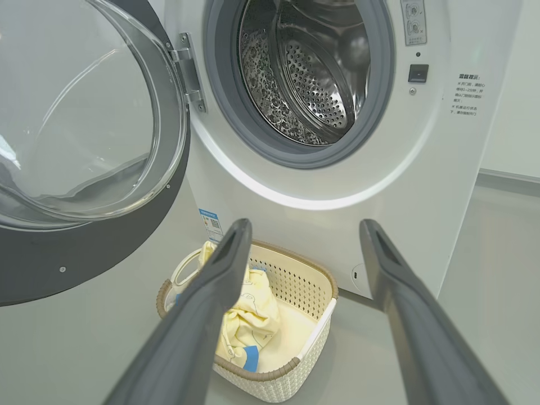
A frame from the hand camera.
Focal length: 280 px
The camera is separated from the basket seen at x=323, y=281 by 48.4 centimetres.
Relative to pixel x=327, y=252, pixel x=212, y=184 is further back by 8.8 centimetres.
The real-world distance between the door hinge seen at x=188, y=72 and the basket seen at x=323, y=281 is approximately 45.2 centimetres.
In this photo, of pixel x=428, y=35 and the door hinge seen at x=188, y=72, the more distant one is the door hinge seen at x=188, y=72.
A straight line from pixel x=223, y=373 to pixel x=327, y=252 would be 28.1 centimetres long.
